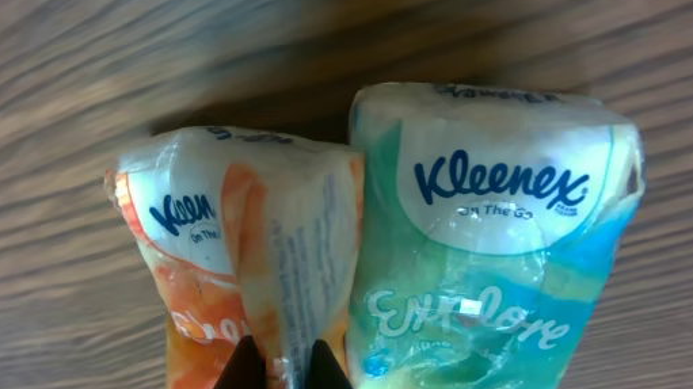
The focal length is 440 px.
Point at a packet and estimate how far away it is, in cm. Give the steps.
Position in the image: (505, 183)
Edges: (363, 237), (613, 261)
Size in pixels = √((613 − 363)² + (261 − 237)²) = 251 px
Real size ≈ 5.0 cm
Depth = focal length × real size / size in pixels = 440 × 5.0 / 251 = 8.8 cm
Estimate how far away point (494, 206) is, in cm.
8.3
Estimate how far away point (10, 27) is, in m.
0.097
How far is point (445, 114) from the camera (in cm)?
8.2
